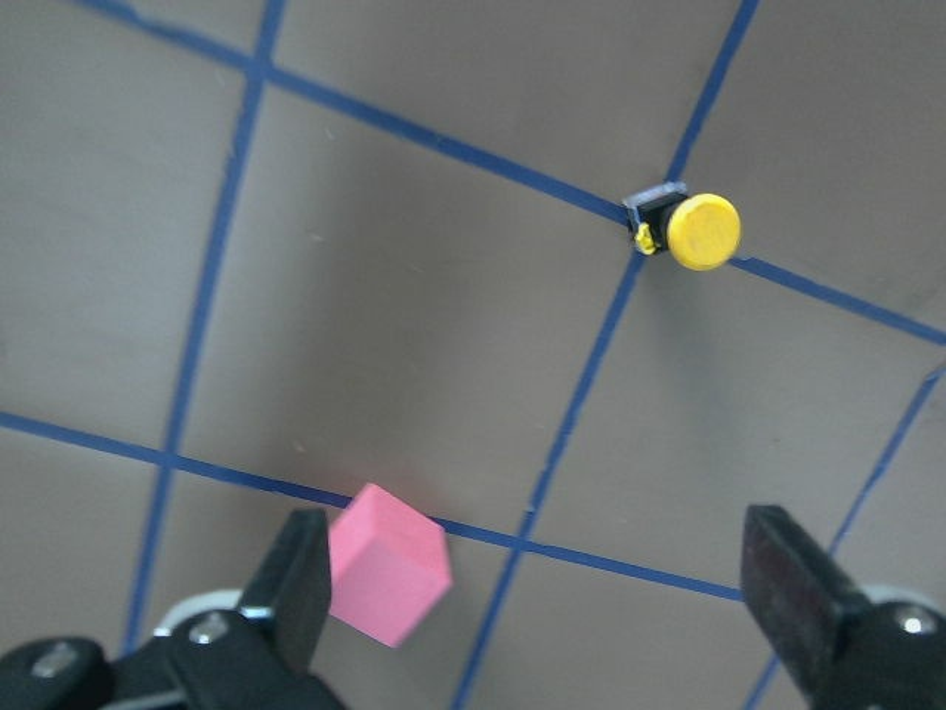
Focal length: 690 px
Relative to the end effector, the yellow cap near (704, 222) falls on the right.
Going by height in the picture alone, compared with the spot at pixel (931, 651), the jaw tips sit higher.
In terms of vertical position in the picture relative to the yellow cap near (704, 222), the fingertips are further down.
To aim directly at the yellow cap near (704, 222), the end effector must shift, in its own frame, up.
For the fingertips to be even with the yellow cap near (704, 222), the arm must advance 21 cm.
